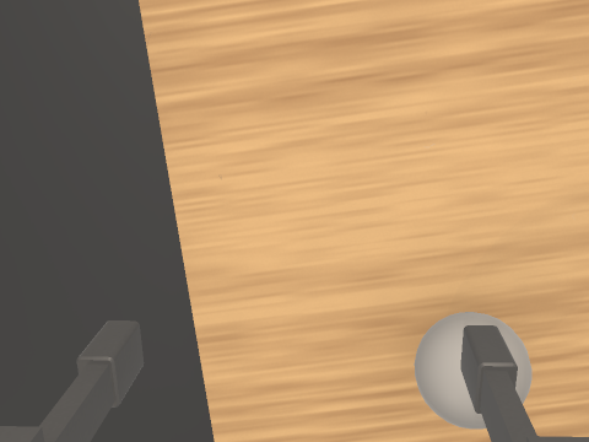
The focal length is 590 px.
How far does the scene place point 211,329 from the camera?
229mm

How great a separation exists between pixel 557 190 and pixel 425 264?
56 millimetres

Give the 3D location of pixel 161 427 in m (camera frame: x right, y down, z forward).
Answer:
(-0.052, 0.082, 0.235)

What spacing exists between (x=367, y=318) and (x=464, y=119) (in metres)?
0.083

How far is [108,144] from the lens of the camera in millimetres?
222

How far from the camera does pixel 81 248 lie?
22.8 centimetres

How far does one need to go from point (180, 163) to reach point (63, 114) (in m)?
0.047

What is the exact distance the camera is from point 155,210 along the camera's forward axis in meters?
0.224

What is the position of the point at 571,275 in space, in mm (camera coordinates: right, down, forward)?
(105, 21, 217)

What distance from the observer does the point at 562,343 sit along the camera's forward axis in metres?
0.220

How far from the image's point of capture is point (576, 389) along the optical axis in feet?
0.730

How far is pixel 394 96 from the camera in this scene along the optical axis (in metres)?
0.213

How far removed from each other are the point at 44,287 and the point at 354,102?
0.449 feet

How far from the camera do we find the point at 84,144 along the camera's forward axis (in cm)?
22.3
